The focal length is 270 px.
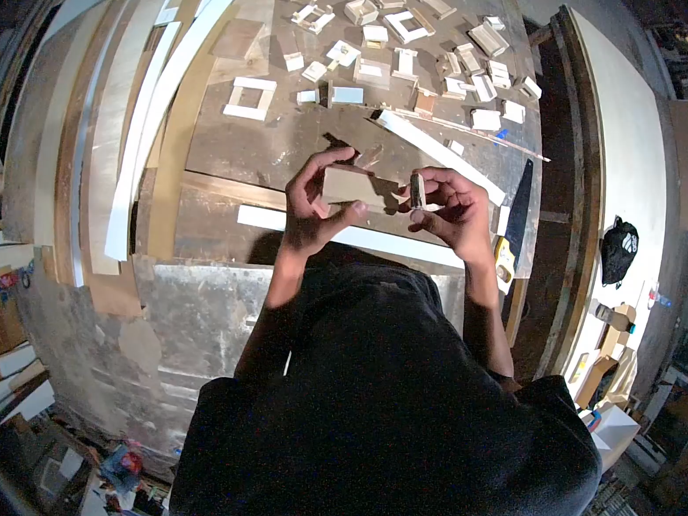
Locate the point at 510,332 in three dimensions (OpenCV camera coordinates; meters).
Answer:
(1.008, 0.457, 1.381)

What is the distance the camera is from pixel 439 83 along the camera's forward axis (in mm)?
586

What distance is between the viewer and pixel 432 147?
1.995ft

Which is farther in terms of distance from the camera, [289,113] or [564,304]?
[564,304]

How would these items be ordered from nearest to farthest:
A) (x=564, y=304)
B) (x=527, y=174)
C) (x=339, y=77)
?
(x=339, y=77) → (x=527, y=174) → (x=564, y=304)

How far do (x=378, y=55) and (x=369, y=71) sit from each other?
8.1cm

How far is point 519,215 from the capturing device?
0.653 metres

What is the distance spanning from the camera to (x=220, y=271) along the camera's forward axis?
1.295 m

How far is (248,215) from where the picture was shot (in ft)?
2.000

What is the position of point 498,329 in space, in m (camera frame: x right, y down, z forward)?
(0.229, 0.107, 0.347)

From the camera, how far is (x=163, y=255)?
1.972 feet

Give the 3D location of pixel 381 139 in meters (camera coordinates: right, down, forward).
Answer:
(0.092, -0.286, 0.610)

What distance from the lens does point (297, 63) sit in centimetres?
52.8

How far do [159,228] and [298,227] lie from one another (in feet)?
1.655

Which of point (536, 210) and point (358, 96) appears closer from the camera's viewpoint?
point (358, 96)

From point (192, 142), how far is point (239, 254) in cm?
31.3

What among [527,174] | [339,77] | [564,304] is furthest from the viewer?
[564,304]

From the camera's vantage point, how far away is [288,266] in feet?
1.136

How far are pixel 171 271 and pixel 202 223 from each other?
88.4cm

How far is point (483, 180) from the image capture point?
630 mm

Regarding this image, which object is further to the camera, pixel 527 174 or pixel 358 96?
pixel 527 174

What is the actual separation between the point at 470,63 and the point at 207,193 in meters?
0.782

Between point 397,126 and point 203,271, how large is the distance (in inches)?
46.47
